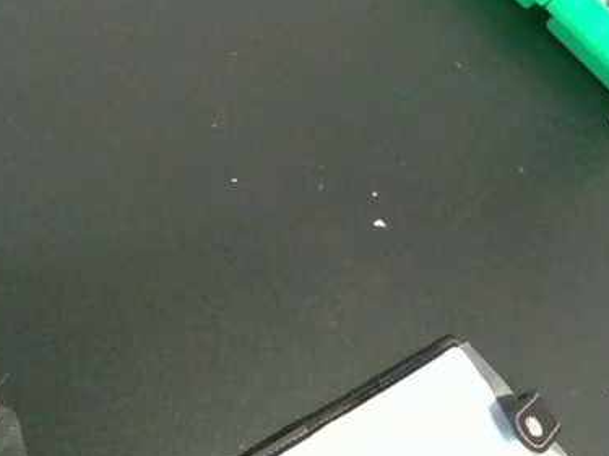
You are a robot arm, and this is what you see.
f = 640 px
depth at the point at (336, 153) ... 344 mm.
depth at the point at (64, 38) ... 310 mm.
depth at the point at (468, 326) ... 325 mm.
depth at the point at (431, 26) ... 431 mm.
depth at the point at (497, 202) ... 376 mm.
depth at the point at (283, 197) ... 317 mm.
